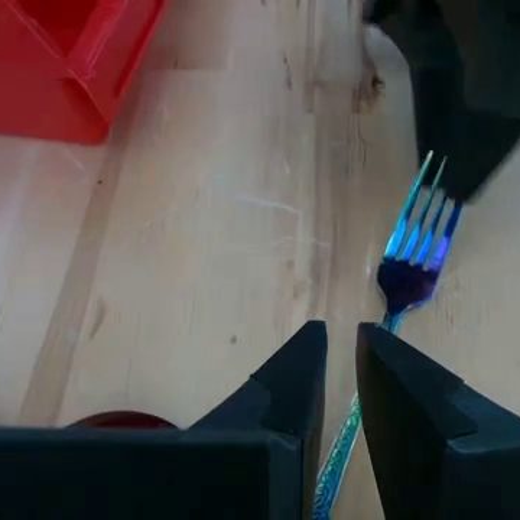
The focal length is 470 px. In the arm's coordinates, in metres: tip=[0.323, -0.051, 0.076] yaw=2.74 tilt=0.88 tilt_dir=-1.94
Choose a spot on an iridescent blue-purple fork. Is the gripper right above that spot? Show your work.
Iridescent blue-purple fork: pixel (418, 247)
Spot straight below the gripper: (335, 417)
Gap right in the picture ~ 0.038 m
Gap up in the picture ~ 0.067 m
Picture right, in the arm's axes = (cos(yaw), sin(yaw)) = (cos(2.74), sin(2.74)) = (-0.920, 0.391)
Picture up, in the arm's axes = (-sin(yaw), cos(yaw)) = (-0.391, -0.920)
Move = gap right * picture right + gap up * picture up = 0.038 * (-0.920, 0.391) + 0.067 * (-0.391, -0.920) = (-0.061, -0.047) m
Goal = tip + move = (0.323, -0.051) + (-0.061, -0.047) = (0.262, -0.098) m
Length of the move = sqrt((-0.061)**2 + (-0.047)**2) = 0.077 m
Lined up (within 0.02 m)? 0.077 >= 0.02, so no
